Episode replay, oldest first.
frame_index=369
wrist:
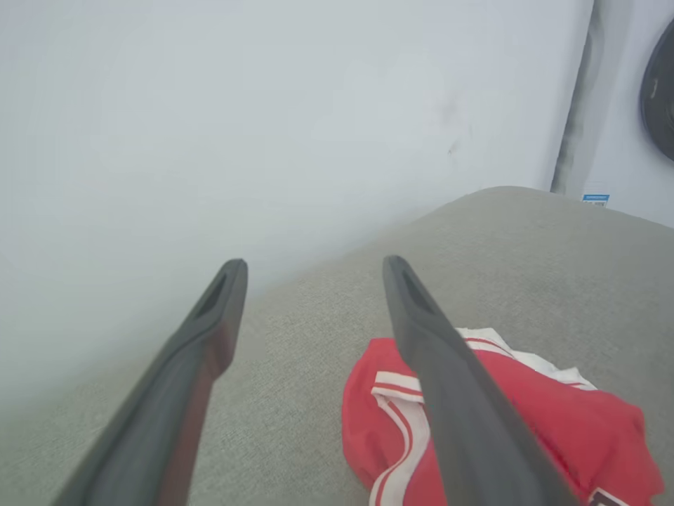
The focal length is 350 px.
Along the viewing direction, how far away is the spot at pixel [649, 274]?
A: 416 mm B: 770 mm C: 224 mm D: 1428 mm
A
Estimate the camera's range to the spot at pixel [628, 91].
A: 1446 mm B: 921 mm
B
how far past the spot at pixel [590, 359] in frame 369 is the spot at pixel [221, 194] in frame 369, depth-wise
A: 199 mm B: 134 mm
A
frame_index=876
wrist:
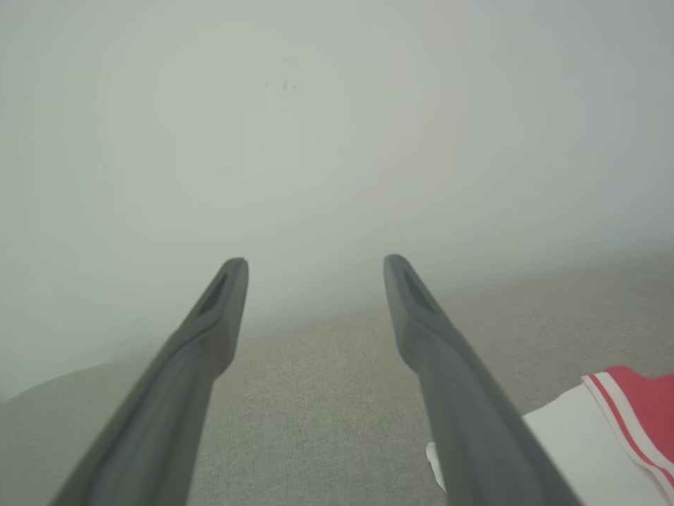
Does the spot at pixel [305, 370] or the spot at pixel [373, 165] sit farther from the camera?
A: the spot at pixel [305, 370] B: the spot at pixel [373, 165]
B
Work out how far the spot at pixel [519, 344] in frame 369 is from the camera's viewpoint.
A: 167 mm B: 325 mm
B
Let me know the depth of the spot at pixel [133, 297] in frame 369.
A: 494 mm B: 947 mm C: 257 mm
A
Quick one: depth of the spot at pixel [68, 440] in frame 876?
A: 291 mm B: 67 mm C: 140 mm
A
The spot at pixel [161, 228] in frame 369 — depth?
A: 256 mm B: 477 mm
B
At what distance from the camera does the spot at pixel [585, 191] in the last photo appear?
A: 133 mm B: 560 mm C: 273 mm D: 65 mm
B
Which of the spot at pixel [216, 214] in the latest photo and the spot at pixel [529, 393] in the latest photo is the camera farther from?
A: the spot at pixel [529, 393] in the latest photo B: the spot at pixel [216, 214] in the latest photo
B
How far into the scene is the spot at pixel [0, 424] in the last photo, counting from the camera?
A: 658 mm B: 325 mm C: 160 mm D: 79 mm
B
